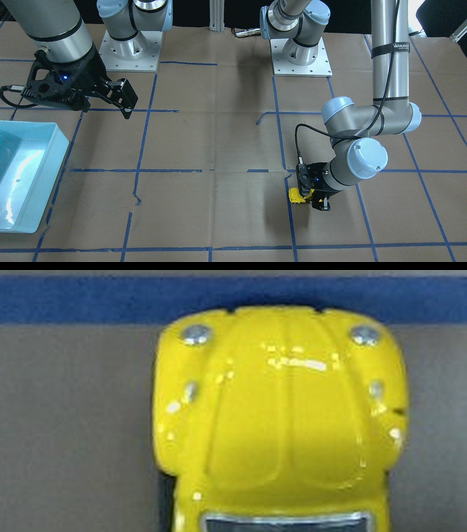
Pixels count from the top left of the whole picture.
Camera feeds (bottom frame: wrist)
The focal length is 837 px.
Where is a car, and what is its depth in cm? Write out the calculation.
Pixel: (276, 471)
Edge pixels: (170, 523), (390, 523)
Apparent span = 390 - 170 = 220 px
Actual span ≈ 3.8 cm
Depth = focal length × actual span / apparent span = 837 × 3.8 / 220 = 14.5 cm
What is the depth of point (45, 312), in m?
0.175
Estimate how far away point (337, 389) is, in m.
0.145
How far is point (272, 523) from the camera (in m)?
0.140
